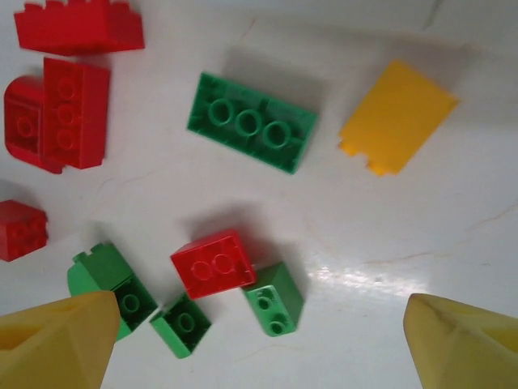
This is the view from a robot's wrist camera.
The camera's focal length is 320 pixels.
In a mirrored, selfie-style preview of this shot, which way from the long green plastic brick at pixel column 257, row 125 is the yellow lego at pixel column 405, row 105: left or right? left
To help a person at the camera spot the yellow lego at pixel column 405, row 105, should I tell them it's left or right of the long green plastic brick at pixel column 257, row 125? right
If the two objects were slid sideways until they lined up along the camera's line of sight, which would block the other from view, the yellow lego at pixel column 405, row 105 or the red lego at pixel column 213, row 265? the yellow lego
